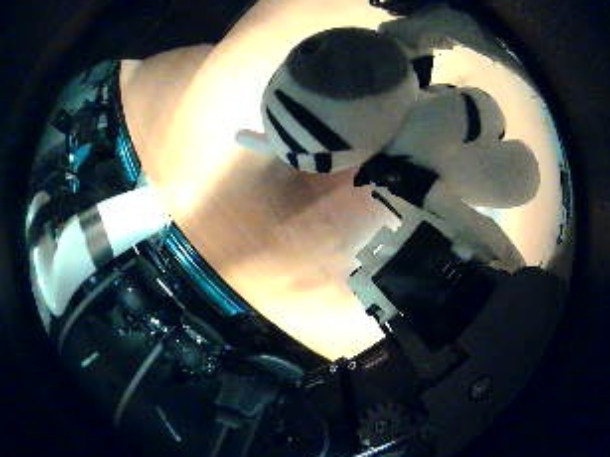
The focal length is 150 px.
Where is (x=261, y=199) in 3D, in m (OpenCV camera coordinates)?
(-0.044, -0.029, 0.144)

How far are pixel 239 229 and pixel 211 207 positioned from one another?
0.044m

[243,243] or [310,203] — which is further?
[243,243]

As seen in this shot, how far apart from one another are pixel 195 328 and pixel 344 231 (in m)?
1.978

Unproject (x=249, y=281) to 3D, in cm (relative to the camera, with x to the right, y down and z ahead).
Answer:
(-7.8, 7.5, 19.6)

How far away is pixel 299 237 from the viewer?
15.4cm

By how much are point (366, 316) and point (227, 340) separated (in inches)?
70.32

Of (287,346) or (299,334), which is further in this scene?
(287,346)

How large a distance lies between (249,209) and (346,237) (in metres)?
0.104

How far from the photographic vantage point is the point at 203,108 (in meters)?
0.109

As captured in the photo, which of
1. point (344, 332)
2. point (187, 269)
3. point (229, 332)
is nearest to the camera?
point (344, 332)

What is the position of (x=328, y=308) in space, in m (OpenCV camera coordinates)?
(0.034, 0.113, 0.194)

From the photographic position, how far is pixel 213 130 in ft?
0.392

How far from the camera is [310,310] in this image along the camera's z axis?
202 mm

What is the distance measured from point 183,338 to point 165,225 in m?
2.106

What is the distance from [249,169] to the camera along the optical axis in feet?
0.436

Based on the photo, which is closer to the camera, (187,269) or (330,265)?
(330,265)

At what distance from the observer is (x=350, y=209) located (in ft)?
0.439

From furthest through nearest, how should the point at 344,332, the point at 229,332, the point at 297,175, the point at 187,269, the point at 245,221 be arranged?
the point at 229,332 → the point at 187,269 → the point at 344,332 → the point at 245,221 → the point at 297,175

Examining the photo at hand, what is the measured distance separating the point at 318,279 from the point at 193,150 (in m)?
0.212

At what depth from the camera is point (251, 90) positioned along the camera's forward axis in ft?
0.326

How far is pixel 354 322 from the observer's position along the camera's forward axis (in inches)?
7.90

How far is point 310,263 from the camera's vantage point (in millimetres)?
166
